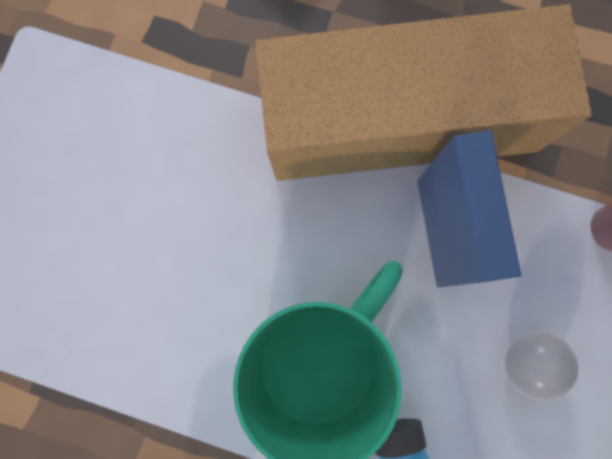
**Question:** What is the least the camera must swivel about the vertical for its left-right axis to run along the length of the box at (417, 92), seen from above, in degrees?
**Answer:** 6°

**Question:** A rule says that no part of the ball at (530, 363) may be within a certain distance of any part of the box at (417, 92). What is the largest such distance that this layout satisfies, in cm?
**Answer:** 11.2cm

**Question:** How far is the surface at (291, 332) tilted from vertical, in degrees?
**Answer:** 90°

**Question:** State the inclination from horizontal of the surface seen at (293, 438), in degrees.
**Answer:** 87°

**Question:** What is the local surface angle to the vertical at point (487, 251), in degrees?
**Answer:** 90°

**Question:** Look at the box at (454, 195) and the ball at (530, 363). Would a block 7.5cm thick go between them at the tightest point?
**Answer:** no

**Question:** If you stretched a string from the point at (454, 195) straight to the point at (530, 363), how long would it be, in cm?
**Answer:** 10.9cm

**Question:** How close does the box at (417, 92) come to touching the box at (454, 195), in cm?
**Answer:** 0.9cm

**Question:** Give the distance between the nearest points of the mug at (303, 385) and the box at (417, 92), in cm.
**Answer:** 6.3cm

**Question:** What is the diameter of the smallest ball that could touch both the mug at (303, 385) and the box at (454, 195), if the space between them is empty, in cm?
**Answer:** 2.8cm

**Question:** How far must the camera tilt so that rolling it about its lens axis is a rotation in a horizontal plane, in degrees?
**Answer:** 8°

